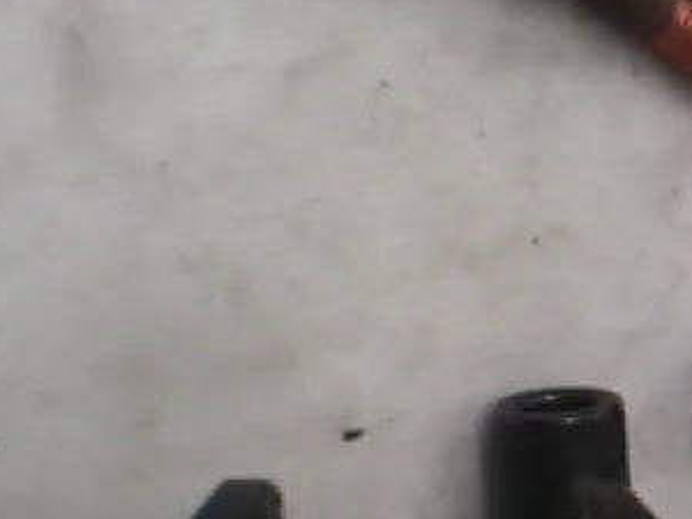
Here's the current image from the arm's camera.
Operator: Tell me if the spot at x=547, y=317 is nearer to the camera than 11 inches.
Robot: yes
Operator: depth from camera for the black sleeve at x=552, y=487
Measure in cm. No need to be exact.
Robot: 14 centimeters
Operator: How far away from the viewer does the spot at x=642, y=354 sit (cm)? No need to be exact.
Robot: 16 centimeters
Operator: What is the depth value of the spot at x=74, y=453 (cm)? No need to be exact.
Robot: 14 centimeters
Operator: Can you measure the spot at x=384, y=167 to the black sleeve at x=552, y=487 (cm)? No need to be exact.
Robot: 5 centimeters
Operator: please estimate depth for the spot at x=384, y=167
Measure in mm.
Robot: 148 millimeters
